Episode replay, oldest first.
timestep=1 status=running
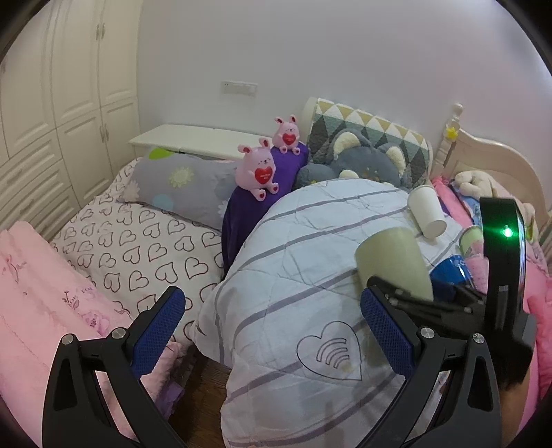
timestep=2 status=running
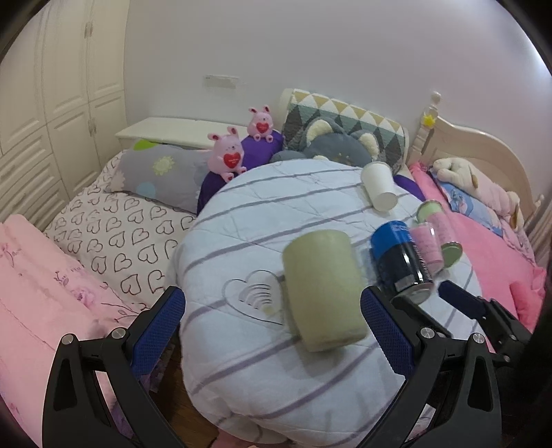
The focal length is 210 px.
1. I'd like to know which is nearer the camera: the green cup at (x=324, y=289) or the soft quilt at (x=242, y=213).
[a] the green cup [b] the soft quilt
a
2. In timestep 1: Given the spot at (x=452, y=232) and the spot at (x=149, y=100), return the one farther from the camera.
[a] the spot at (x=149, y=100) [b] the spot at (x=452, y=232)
a
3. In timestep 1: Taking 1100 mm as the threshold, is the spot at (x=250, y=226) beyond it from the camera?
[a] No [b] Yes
a
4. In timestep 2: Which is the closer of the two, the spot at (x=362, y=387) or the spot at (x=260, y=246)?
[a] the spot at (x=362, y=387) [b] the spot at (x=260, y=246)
a
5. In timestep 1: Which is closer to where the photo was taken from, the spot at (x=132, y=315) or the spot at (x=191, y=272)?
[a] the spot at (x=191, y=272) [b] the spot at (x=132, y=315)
b
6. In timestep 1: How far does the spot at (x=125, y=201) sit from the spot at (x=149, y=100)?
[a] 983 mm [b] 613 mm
a
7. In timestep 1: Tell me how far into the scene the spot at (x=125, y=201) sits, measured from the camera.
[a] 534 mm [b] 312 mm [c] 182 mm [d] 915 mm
d
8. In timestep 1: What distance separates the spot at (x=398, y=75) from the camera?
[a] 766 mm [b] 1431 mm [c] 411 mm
a
